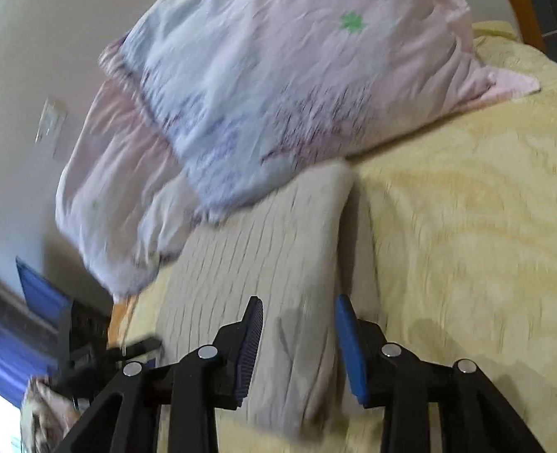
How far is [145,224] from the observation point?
0.435 m

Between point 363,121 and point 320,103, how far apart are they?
4.4 centimetres

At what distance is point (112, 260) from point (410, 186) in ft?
1.863

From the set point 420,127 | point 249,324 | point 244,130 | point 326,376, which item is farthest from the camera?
point 244,130

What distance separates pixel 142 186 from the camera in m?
0.400

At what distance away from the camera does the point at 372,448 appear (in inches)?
3.93

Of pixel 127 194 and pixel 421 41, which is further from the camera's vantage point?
pixel 127 194

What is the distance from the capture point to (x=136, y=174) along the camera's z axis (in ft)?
1.263

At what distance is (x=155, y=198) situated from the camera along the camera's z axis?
1.353 feet

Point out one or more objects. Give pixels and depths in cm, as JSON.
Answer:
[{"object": "bedspread", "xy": [486, 238], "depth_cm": 12.7}, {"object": "pink-and-blue pillow", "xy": [299, 76], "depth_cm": 21.2}]

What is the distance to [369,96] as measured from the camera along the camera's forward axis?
20.4cm

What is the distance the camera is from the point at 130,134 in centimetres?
35.5

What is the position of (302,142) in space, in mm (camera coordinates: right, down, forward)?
(24, -87, 254)

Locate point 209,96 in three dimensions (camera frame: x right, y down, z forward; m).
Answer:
(-0.081, -0.147, 0.259)

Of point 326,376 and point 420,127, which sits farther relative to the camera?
point 420,127

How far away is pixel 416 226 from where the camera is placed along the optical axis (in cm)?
17.3

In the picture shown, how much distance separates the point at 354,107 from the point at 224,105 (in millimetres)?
138

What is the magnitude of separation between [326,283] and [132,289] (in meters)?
0.597
